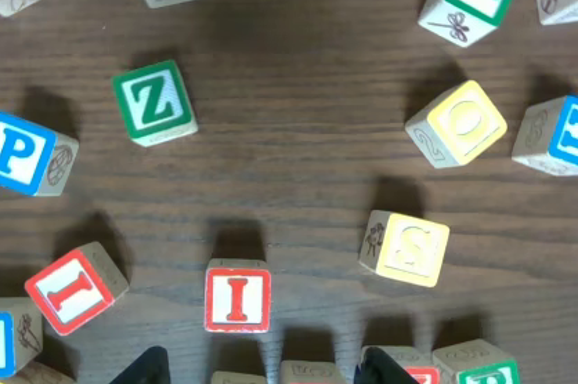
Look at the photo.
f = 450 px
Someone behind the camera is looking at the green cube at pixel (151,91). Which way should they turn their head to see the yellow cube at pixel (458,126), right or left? right
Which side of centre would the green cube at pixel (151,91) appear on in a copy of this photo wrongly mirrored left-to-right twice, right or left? left
